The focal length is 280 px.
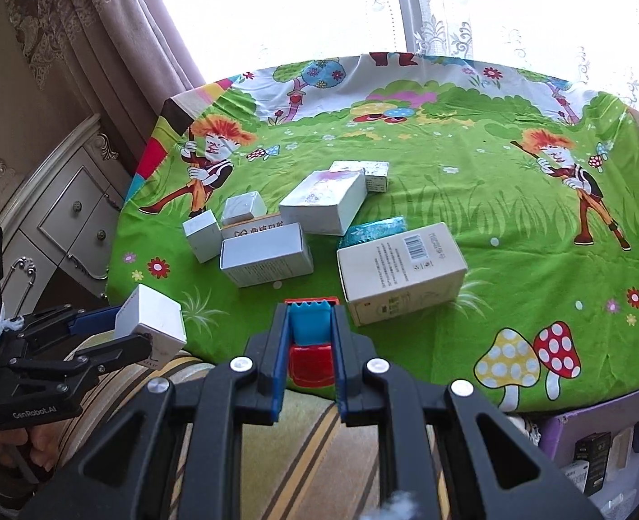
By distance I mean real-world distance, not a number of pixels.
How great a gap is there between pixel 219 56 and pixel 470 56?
649 millimetres

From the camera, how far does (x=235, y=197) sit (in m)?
0.332

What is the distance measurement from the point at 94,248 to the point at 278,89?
0.613 meters

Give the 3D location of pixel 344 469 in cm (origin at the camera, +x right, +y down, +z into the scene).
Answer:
(1.5, 12.4, 12.9)

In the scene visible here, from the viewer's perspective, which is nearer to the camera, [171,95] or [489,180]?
[489,180]

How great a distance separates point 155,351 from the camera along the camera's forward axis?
159 mm

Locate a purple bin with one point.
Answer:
(596, 446)

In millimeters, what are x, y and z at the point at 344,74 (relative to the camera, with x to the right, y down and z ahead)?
(59, -408, 514)

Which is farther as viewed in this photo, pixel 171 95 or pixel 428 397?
pixel 171 95

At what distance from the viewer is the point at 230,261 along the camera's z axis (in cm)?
25.8

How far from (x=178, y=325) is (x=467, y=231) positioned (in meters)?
0.281

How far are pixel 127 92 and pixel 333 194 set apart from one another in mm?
633

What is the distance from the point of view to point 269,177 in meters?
0.395

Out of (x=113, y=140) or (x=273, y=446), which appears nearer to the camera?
(x=273, y=446)

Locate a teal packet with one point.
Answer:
[372,231]

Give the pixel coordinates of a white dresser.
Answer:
(68, 220)

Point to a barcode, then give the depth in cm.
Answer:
(416,247), 21.1 cm

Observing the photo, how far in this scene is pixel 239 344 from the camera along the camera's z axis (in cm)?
25.3

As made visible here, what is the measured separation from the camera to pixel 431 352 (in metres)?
0.209

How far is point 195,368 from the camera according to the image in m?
0.223

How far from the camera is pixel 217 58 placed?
22.70 inches
